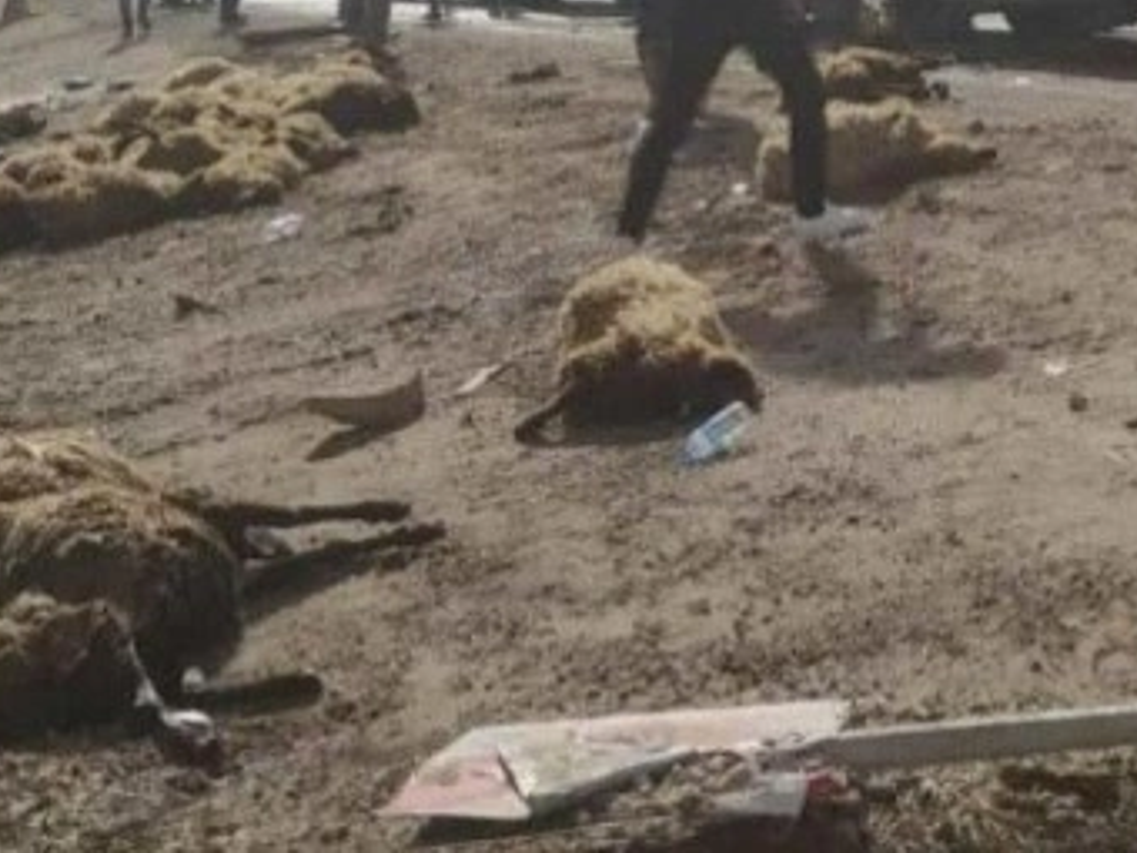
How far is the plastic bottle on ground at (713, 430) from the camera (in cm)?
776.2
